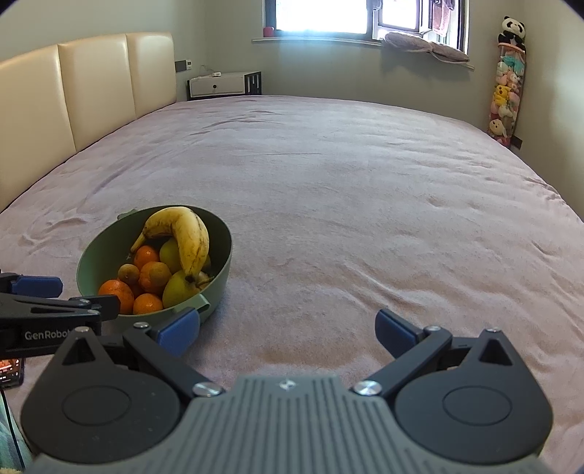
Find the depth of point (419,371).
Around 7 cm
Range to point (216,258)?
Around 34 cm
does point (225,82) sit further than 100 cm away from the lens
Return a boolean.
True
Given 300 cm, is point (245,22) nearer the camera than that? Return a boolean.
True
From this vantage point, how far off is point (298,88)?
Around 201 cm
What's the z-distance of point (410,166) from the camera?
Around 64 cm
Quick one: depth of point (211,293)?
Around 26 cm
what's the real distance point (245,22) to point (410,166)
Around 209 cm
